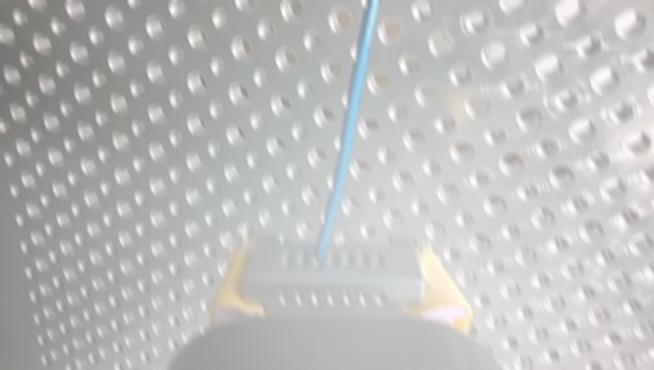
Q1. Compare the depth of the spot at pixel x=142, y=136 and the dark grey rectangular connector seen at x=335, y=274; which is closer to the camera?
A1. The dark grey rectangular connector seen at x=335, y=274.

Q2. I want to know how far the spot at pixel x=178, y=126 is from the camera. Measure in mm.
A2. 236 mm.

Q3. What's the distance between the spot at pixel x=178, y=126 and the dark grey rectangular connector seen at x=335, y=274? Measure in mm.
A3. 149 mm.

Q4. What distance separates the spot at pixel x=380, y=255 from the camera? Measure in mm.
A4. 123 mm.

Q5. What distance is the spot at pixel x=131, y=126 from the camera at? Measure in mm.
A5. 242 mm.

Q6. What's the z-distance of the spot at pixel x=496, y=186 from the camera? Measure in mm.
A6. 209 mm.

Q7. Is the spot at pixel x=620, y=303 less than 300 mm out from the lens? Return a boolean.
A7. True

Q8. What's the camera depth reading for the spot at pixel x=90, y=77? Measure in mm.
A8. 236 mm.

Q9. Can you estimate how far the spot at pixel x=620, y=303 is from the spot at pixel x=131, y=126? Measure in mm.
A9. 242 mm.

